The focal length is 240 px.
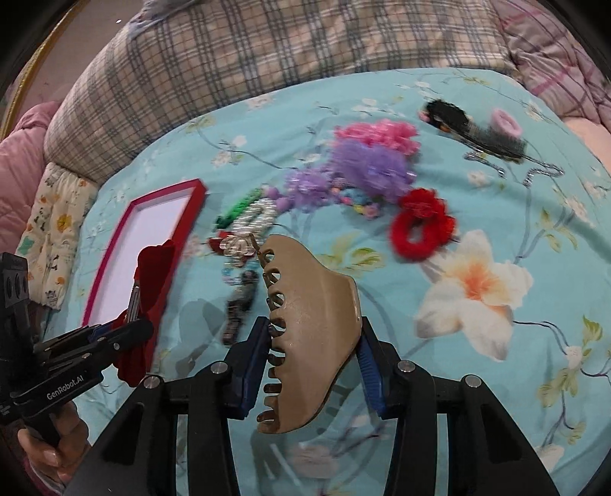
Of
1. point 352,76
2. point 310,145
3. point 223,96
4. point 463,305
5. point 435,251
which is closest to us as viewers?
point 463,305

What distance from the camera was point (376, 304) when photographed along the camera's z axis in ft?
0.548

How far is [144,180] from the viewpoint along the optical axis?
1.320ft

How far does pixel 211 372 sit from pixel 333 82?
47.7 cm

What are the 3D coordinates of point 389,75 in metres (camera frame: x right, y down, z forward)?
(0.150, -0.351, 0.322)

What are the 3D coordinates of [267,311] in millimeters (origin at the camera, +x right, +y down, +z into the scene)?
(-38, 43, 202)

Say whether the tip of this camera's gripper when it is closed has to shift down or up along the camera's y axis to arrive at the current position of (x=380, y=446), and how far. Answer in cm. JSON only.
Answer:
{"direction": "down", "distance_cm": 7.4}

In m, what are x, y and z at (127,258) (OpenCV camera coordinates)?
(-0.319, -0.005, 0.324)

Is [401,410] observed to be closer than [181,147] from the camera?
Yes

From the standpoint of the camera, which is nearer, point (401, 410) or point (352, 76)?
point (401, 410)

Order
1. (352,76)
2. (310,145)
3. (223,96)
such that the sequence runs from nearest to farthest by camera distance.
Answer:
(310,145) < (352,76) < (223,96)

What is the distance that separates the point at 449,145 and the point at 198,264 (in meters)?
0.341

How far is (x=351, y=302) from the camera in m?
0.103

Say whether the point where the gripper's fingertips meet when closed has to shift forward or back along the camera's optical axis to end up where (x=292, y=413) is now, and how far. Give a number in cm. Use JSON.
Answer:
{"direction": "back", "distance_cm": 3.6}

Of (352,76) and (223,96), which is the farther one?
(223,96)

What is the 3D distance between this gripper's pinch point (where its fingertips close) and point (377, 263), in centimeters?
8.4

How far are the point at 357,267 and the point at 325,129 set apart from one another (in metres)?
0.221

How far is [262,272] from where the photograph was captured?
23.2 centimetres

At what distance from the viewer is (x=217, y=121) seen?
386 mm

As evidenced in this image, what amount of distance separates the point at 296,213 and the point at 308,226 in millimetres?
28

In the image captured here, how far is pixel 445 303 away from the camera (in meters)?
0.145

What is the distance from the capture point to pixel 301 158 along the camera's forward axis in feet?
0.976

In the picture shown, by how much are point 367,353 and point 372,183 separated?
0.123 meters

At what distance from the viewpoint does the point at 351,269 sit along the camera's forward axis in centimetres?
19.1

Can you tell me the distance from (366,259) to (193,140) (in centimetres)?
42.0

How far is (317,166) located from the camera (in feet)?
0.907

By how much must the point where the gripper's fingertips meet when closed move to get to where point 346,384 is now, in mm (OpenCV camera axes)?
(23, 43, 8)
